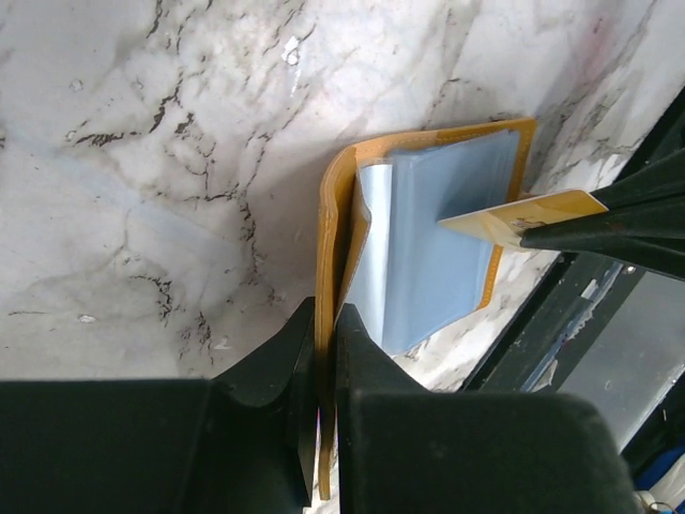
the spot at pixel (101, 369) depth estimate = 132 millimeters.
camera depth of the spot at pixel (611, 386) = 475 millimeters.
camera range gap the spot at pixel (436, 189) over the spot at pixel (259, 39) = 45 millimeters.
